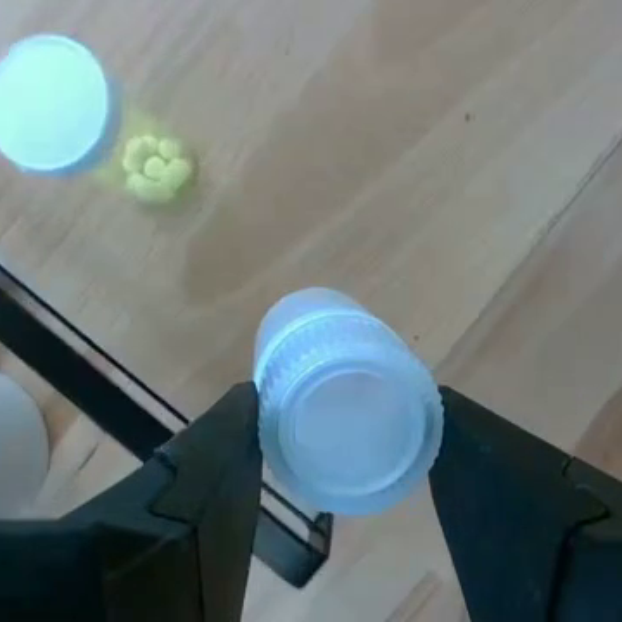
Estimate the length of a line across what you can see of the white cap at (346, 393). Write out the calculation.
Physical size ~ 3.0 cm
Opposite edges: (271, 469), (400, 340)
Apparent size = sqrt((400 - 271)**2 + (469 - 340)**2) = 182 px
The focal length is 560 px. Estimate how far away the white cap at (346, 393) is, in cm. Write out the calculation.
Depth = focal length * physical size / apparent size = 560 * 3.0 / 182 = 9.2 cm
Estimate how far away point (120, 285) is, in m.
0.171
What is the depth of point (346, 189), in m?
0.162
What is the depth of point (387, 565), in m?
0.304
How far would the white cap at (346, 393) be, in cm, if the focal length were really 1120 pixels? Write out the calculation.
Depth = focal length * physical size / apparent size = 1120 * 3.0 / 182 = 18.5 cm
